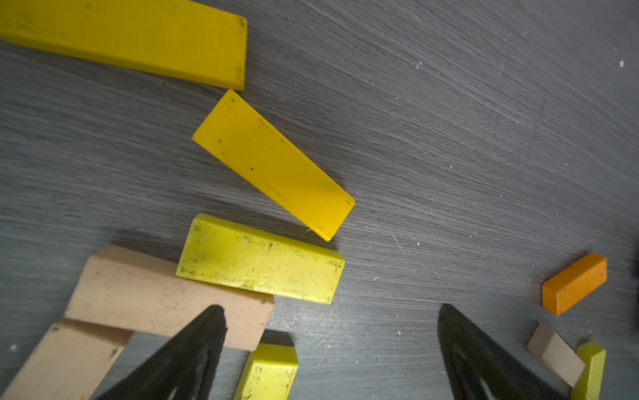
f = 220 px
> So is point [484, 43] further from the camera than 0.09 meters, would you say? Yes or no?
yes
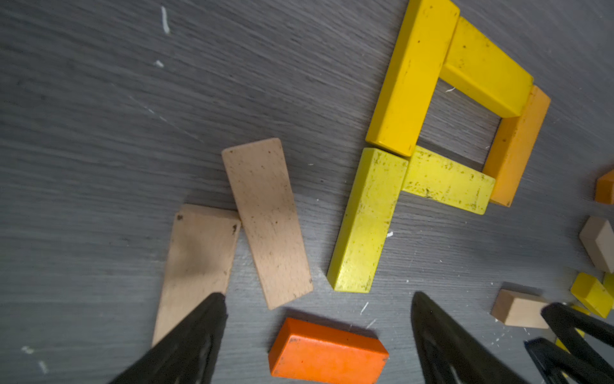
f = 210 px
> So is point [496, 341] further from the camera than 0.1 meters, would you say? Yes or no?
yes
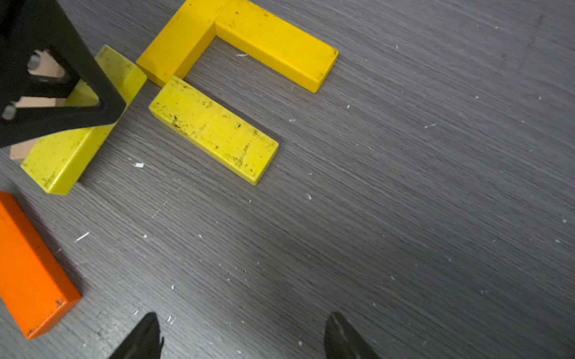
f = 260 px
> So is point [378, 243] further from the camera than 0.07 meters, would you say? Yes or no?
yes
